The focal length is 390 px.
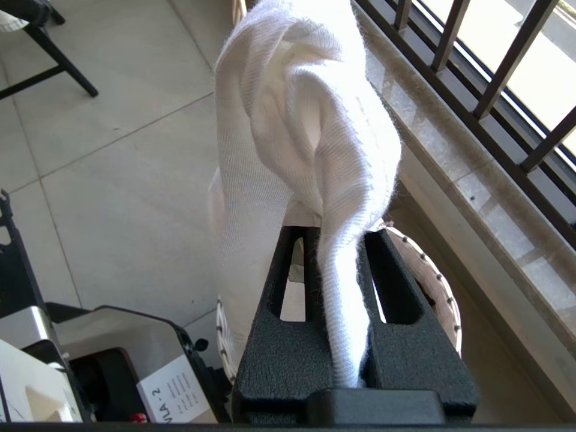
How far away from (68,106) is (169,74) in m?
0.338

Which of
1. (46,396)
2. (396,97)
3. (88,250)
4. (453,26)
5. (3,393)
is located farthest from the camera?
(88,250)

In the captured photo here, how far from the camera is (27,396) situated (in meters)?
0.346

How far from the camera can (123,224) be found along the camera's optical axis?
108.7 centimetres

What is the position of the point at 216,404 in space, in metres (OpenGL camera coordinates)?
(-0.121, -0.322, -0.665)

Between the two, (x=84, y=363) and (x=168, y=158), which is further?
(x=168, y=158)

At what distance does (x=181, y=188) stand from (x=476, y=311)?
0.832 meters

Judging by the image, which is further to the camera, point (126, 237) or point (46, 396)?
point (126, 237)

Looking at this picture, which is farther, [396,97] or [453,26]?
[396,97]

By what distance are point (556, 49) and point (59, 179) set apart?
4.053 ft

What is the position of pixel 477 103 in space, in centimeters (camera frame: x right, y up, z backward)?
(35.3, 20.9, -71.2)

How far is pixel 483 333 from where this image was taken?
887 mm

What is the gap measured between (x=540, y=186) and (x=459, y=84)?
24.5 cm

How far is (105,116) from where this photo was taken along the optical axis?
1235 mm

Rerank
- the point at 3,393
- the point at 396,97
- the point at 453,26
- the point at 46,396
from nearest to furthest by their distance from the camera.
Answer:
1. the point at 3,393
2. the point at 46,396
3. the point at 453,26
4. the point at 396,97

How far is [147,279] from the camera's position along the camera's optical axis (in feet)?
3.343

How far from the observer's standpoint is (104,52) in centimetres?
134.1

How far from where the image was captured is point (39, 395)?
0.384m

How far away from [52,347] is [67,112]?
962 mm

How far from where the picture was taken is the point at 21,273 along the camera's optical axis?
1.866 ft

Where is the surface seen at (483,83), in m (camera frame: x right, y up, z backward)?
(0.370, 0.250, -0.722)

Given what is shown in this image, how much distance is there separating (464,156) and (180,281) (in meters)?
0.728

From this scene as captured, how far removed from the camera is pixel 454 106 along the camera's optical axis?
734mm
